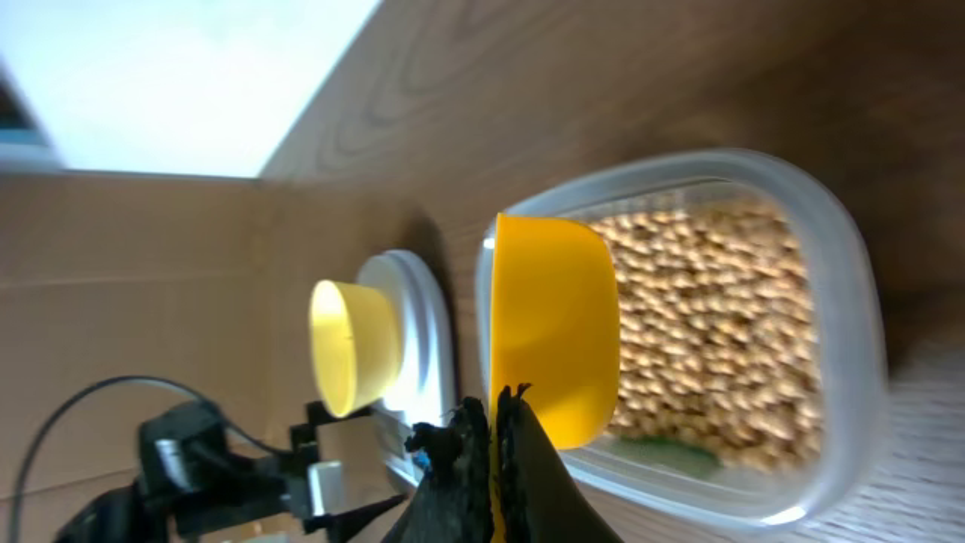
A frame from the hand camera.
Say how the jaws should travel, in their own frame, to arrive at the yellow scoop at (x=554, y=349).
Right by 1.8 centimeters, up by 0.7 centimeters, forward by 2.3 centimeters.
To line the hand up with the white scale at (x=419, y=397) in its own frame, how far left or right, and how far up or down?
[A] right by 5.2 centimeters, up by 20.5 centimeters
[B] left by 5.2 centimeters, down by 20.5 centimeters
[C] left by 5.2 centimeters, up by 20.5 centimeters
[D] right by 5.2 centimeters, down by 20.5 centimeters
[B] left by 5.2 centimeters, down by 20.5 centimeters
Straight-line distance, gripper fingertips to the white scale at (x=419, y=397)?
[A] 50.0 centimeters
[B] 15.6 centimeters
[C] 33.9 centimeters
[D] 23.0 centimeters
[C] 33.9 centimeters
